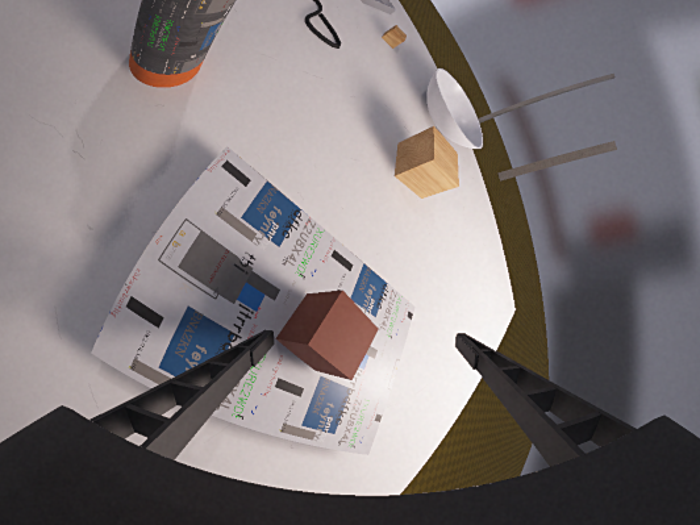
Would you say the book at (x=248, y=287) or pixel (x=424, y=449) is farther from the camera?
Pixel (x=424, y=449)
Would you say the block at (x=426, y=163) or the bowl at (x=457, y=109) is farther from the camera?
The bowl
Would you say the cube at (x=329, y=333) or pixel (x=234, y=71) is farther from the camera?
Pixel (x=234, y=71)
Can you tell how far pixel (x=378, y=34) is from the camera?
Roughly 35.8 cm
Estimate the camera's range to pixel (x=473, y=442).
Roughly 171.6 cm
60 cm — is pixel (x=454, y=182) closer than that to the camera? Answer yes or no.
Yes
